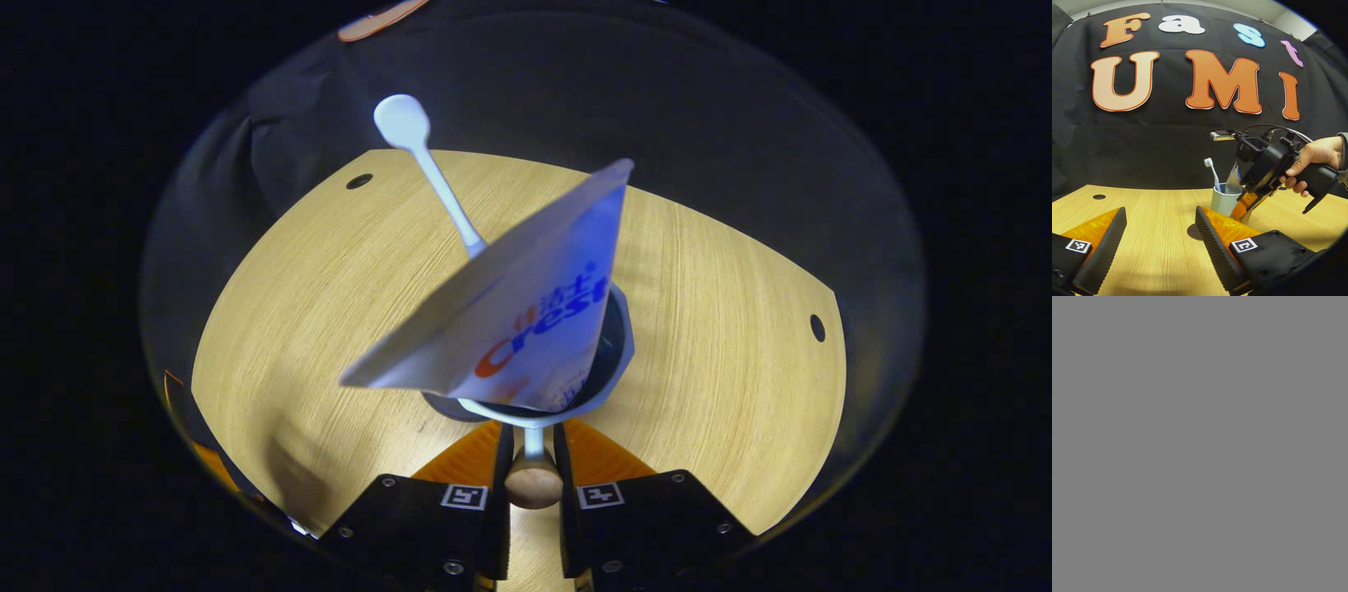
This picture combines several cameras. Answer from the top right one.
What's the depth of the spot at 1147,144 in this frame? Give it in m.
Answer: Looks like 0.579 metres.
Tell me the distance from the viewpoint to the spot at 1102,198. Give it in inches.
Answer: About 18.3 inches.
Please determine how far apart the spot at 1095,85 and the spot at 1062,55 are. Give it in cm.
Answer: Close to 33.5 centimetres.
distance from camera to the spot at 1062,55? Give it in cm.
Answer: The camera is 30.2 centimetres from the spot at 1062,55.
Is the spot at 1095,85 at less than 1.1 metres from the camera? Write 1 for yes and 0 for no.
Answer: 1
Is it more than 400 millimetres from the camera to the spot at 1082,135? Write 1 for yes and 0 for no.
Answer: 1
